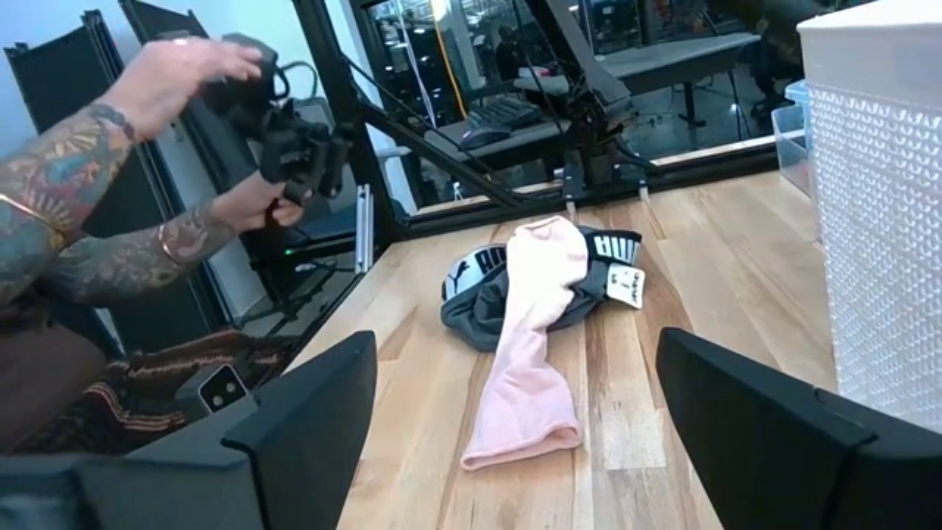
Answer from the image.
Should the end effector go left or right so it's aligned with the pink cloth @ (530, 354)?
Right.
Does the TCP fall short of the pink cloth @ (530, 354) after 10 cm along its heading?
Yes.
